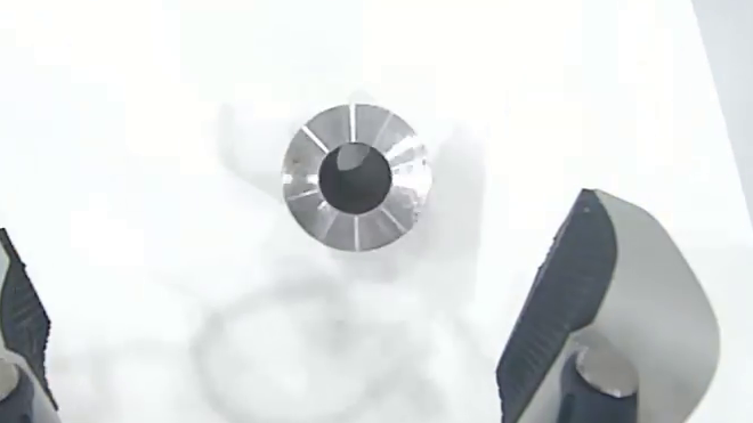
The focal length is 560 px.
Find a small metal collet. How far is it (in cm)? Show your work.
Location: (353, 176)
Edge pixels: (304, 230), (409, 125)
Apparent size = sqrt((409 - 304)^2 + (230 - 125)^2) = 148 px
Real size: about 3.8 cm
Distance from the camera = focal length * real size / apparent size = 560 * 3.8 / 148 = 14.4 cm
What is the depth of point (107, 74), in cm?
19.9
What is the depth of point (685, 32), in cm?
16.6
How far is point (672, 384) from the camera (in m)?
0.074
